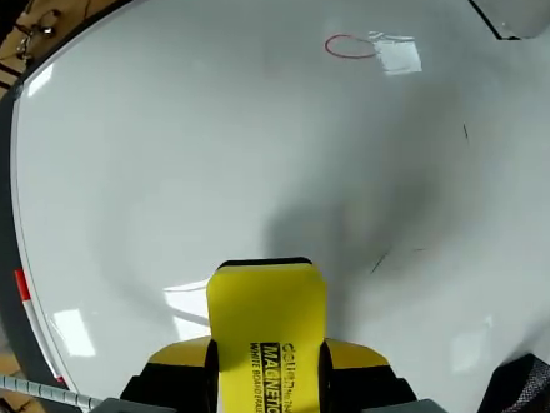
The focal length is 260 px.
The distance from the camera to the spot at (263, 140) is 175 mm.
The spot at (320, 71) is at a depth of 174 mm.
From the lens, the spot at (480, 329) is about 157 mm away.
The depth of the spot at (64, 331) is 182 mm.
